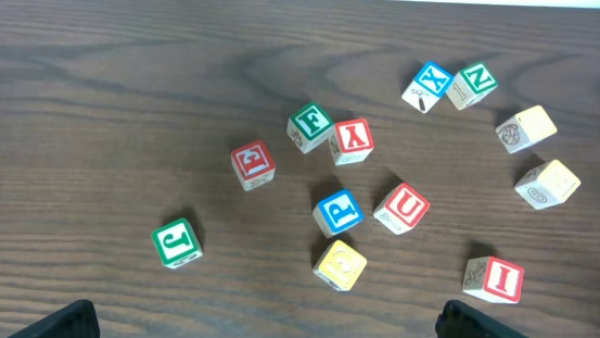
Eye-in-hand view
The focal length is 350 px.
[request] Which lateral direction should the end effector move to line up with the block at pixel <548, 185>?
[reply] Right.
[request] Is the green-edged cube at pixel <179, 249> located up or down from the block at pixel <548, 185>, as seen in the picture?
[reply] Down.
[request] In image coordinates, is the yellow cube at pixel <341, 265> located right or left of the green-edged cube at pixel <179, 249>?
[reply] Right.
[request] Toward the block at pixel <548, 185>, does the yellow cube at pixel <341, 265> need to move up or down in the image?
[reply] Up.
